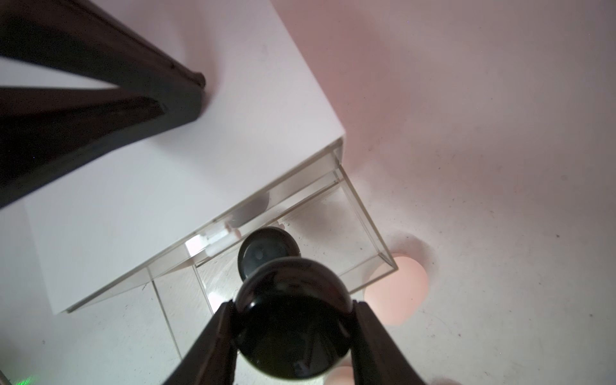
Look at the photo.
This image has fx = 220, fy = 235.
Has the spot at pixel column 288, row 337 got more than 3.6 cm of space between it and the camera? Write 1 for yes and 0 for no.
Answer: 1
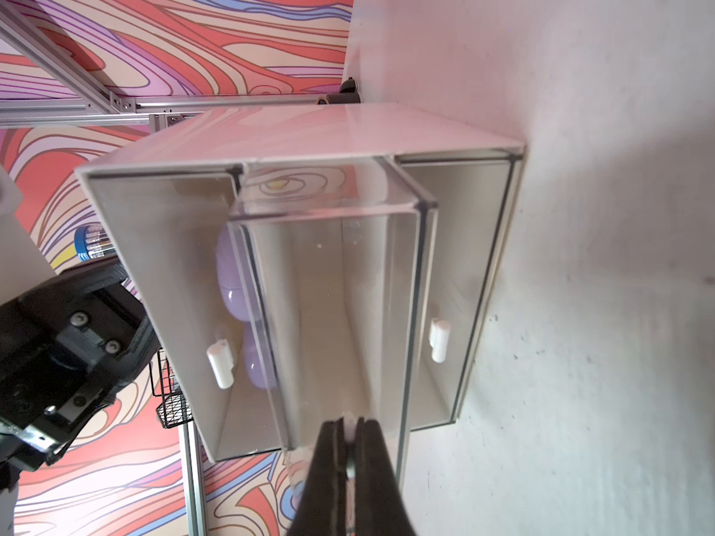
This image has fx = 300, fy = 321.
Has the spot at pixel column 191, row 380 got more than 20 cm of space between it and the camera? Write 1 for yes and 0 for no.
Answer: 0
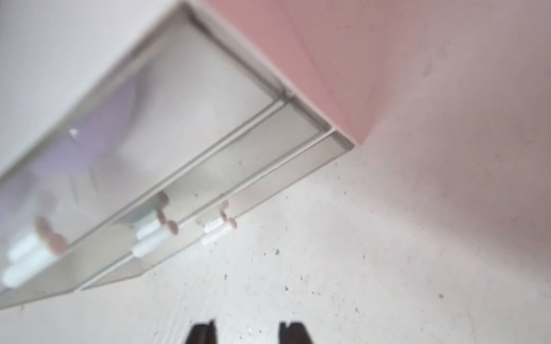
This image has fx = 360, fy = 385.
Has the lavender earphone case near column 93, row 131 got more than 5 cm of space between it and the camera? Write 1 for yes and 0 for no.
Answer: 1
